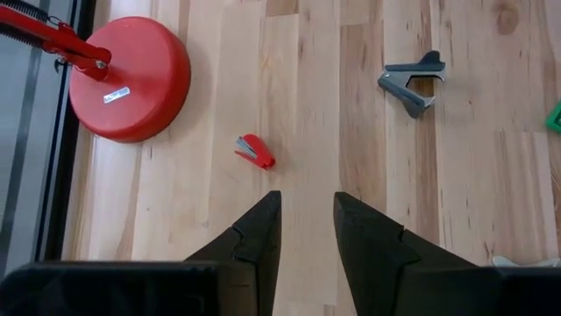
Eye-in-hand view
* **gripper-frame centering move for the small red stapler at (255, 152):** Left: 0.038 m, then down: 0.033 m
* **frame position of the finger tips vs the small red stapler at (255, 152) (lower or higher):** Lower
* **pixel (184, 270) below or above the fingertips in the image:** Below
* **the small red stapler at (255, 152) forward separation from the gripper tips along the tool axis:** 0.172 m
